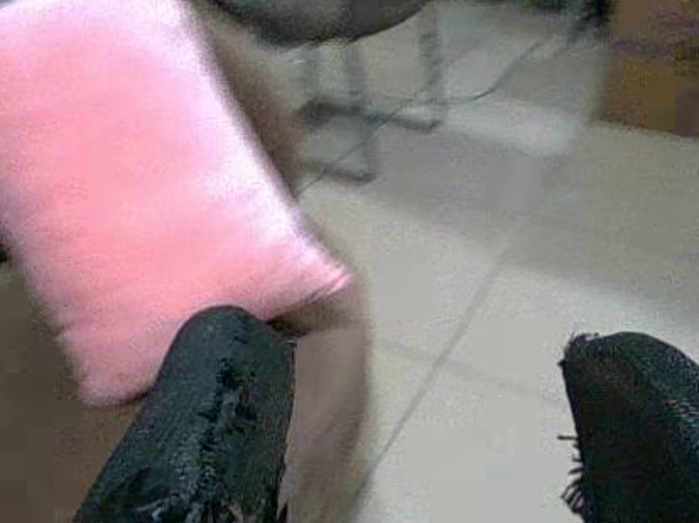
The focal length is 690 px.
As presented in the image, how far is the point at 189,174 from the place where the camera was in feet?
2.108

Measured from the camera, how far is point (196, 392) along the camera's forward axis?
0.071m

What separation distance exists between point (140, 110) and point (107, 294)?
17.0cm

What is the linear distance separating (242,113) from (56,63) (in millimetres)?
298

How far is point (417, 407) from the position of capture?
113.2 centimetres

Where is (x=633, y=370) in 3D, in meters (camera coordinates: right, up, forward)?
(0.033, -0.013, 0.077)

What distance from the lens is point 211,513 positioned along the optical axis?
6.1 centimetres

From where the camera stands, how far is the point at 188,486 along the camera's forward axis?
2.39 inches

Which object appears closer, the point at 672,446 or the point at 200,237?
the point at 672,446

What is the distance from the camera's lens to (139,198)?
62.3 centimetres

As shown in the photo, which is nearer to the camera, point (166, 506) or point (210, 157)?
point (166, 506)

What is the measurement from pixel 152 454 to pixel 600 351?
0.184ft

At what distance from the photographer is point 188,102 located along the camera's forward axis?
0.663 m

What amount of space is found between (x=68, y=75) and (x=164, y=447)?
2.083 feet

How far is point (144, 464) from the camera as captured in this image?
2.47 inches

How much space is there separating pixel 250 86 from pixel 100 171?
1.089ft

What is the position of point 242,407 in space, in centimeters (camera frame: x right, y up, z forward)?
(-1.1, -1.5, 7.2)

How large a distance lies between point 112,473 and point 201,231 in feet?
1.911

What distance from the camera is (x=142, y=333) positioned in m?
0.616

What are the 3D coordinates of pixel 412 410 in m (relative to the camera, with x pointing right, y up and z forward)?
(0.104, -0.248, 1.129)
